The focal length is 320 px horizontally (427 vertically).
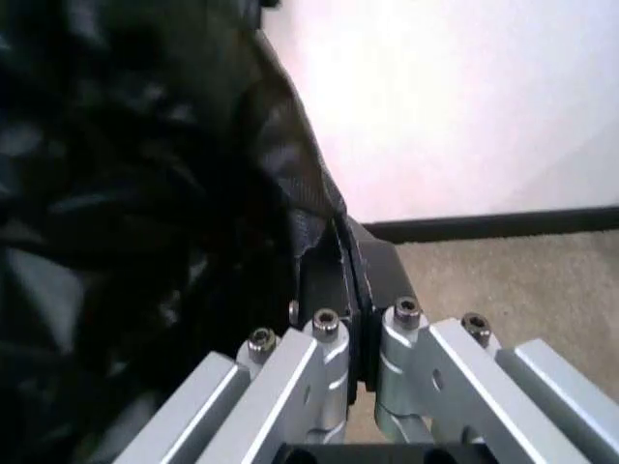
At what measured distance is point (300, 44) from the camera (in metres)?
0.455

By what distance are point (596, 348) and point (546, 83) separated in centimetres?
36.6

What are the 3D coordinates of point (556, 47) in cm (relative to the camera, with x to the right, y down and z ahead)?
(36.7, -20.3, 44.4)

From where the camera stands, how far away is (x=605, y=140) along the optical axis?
21.12 inches

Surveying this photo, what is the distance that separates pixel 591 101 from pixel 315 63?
1.469 ft

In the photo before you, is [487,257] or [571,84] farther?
[487,257]

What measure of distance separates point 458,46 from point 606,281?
0.494 metres

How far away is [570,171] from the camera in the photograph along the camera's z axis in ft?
1.899

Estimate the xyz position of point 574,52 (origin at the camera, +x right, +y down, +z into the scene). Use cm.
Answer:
(39.6, -19.9, 44.7)

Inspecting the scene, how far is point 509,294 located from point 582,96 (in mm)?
289

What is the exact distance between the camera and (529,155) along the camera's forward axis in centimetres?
55.9

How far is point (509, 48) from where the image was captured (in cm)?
44.7

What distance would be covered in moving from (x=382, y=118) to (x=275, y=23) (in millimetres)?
206

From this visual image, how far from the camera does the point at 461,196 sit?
0.626 m

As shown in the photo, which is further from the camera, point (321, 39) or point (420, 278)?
point (420, 278)

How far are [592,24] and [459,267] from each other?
1.195 feet

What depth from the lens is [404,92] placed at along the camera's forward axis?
0.492m

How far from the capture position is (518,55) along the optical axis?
452 millimetres

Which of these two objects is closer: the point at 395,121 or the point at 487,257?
the point at 395,121

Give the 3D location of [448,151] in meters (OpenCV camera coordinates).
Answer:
(0.261, -0.113, 0.559)

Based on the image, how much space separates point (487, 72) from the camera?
0.470 meters
